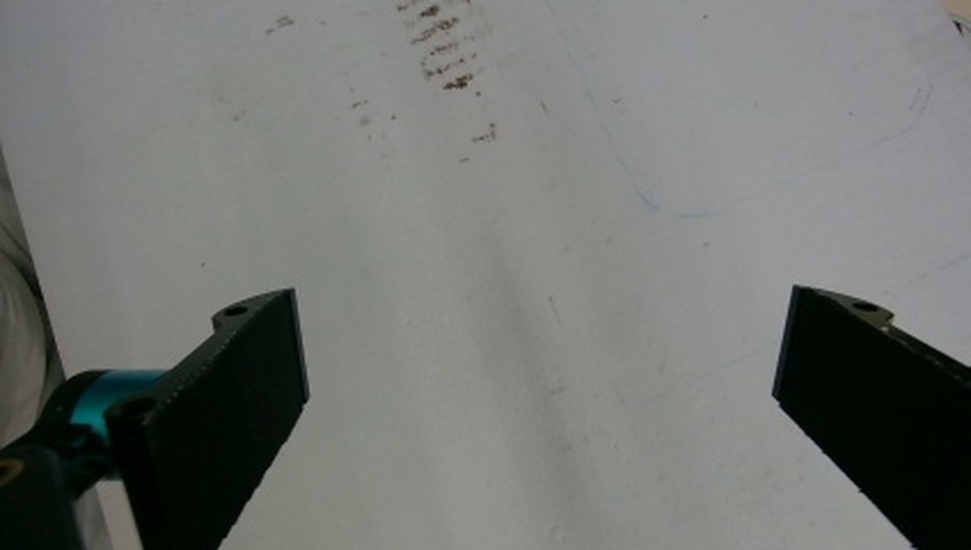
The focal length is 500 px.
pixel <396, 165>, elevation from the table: 0.0 cm.
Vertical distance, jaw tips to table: 13.9 cm.
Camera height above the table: 25.1 cm.
